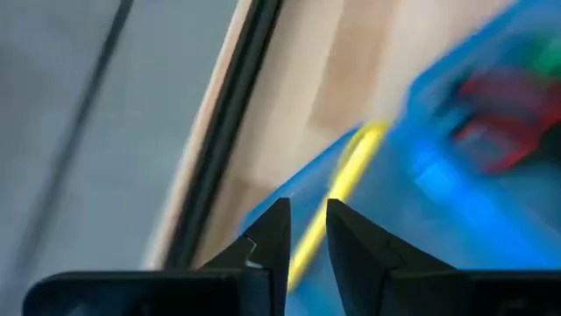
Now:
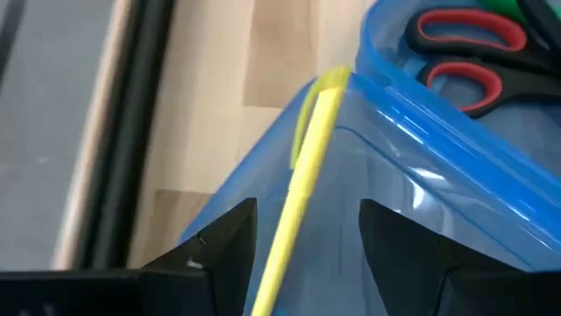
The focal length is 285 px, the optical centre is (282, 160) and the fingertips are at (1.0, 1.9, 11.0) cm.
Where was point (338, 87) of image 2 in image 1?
[378, 134]
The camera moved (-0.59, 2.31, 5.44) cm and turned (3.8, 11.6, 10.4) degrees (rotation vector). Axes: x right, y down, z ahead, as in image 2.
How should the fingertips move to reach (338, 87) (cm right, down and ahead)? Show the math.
In image 1: (378, 134)
Lens distortion: small
With the camera's turn undone = (378, 134) rotated by (-3.8, -11.6, -10.4) degrees = (313, 143)
Shift in y = 143 − 87 = 56 px
Pixels from centre = 143 − 160 = -17 px
Depth = (focal length × move down − pixels from centre × move ahead) ÷ shift = (285 × 2.31 − (-17) × 5.44) ÷ 56 = (658.35 − (-92.48)) ÷ 56 = 750.83 ÷ 56 = 13.4 cm
Right of the camera = (x − centre x) × depth ÷ focal length = (338 − 282) × 13.4 ÷ 285 = 2.6 cm
Down from the camera = (y − centre y) × depth ÷ focal length = (87 − 160) × 13.4 ÷ 285 = -3.4 cm
From the fingertips = (right, down, depth) − fingertips = (2.6, -3.4, 13.4) − (1.0, 1.9, 11.0) = (1.6, -5.3, 2.4) cm
Is that point where the fingertips would close? no
